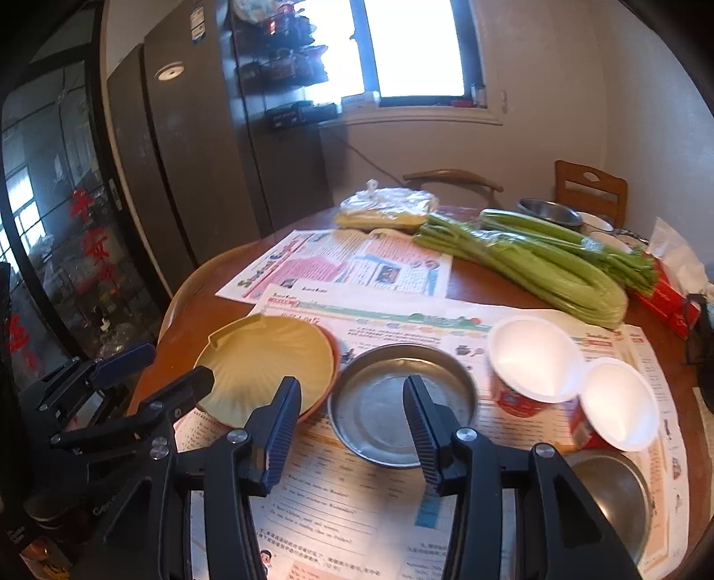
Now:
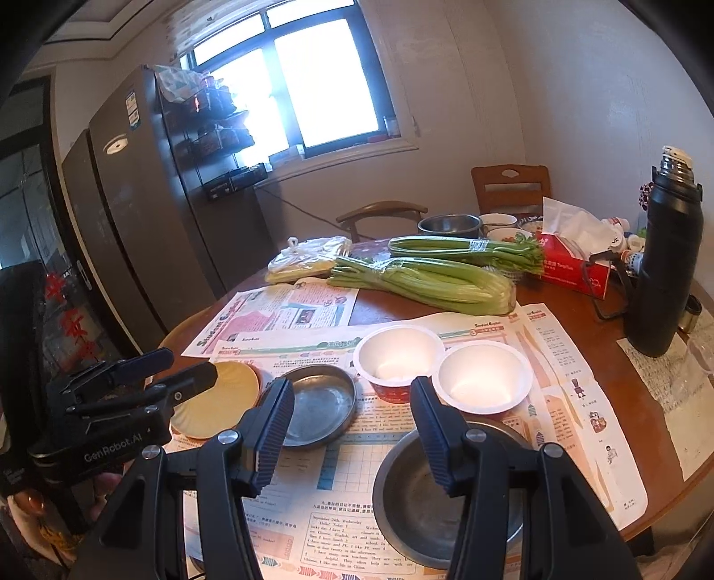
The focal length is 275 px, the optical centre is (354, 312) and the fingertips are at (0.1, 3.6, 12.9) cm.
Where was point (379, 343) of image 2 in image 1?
[511, 333]
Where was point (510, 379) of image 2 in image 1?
[638, 411]
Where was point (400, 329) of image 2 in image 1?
[536, 321]
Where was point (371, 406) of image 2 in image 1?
[488, 415]
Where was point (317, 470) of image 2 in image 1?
[416, 498]
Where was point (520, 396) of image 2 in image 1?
[650, 435]
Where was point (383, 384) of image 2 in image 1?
[519, 391]
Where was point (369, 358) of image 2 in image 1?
[499, 350]
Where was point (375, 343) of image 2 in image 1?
[508, 332]
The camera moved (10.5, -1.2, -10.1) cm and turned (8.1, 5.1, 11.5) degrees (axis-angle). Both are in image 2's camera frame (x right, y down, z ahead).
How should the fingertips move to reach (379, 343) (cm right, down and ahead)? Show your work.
Match in image 1: (511, 333)
Lens distortion: too large to triangulate
Depth ≈ 35.7 cm
Right of the camera = (x - centre x) · depth / focal length = (379 - 354) · 35.7 / 275 = 3.2 cm
Down from the camera = (y - centre y) · depth / focal length = (343 - 312) · 35.7 / 275 = 4.0 cm
Offset = (right, down, depth) - fingertips = (3.2, 4.0, 35.7) - (0.1, 3.6, 12.9) = (3.1, 0.4, 22.8) cm
Between the fingers? no
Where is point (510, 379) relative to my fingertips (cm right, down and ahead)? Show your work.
Match in image 1: (638, 411)
Lens distortion: too large to triangulate
Depth ≈ 26.8 cm
Right of the camera ≈ 17.7 cm
Down from the camera ≈ 7.6 cm
Offset = (right, down, depth) - fingertips = (17.7, 7.6, 26.8) - (0.1, 3.6, 12.9) = (17.6, 4.0, 13.9) cm
Between the fingers? no
